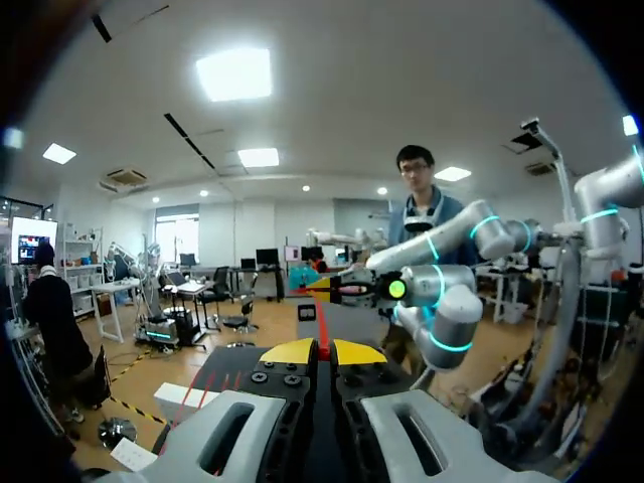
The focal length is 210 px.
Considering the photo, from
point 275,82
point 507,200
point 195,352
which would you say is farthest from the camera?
point 507,200

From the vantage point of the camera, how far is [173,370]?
1471mm

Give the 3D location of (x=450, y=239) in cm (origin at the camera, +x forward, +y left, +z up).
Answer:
(63.0, -41.4, 2.9)

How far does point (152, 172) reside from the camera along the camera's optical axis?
2.605 m

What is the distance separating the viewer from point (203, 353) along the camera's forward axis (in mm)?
1986

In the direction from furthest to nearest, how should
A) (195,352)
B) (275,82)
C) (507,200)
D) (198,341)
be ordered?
1. (507,200)
2. (198,341)
3. (195,352)
4. (275,82)

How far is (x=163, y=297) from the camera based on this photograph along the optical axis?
3935mm

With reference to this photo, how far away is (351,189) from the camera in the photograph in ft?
15.599

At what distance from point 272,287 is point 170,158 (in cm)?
354.5

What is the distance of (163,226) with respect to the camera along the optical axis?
466.9cm

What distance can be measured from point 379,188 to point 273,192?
2480 millimetres

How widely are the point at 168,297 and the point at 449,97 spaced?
620.1 centimetres

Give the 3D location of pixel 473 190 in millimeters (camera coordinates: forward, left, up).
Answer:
(4851, -4161, 1648)

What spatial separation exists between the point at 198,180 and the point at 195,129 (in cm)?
178.7

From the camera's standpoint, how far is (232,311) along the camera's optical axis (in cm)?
375.0

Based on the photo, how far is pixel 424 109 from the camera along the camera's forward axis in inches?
70.94

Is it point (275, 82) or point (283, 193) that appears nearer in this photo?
point (275, 82)

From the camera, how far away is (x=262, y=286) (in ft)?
15.866

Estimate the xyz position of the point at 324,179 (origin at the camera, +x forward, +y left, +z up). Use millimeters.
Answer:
(4093, 44, 1375)

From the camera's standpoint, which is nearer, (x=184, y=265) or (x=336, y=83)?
(x=336, y=83)

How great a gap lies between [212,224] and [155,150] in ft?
9.645

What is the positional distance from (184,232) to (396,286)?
5.913m

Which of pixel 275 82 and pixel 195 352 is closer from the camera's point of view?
pixel 275 82
